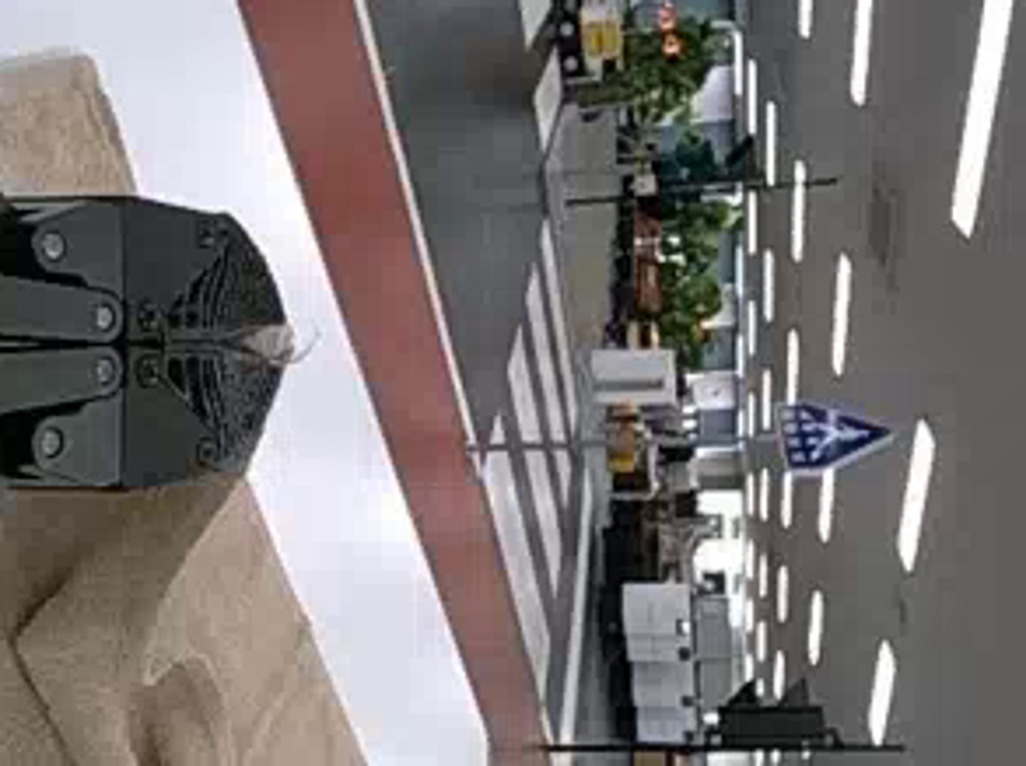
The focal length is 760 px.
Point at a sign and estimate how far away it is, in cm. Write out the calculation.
Position in the image: (831, 438)
Edges: (782, 438), (891, 438)
Size in the image = 891 - 782 = 109 px
Physical size ~ 47.0 cm
Depth = focal length * physical size / size in the image = 760 * 47.0 / 109 = 327.7 cm
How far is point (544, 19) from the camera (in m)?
7.568
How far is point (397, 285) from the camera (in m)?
3.235
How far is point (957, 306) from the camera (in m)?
4.430
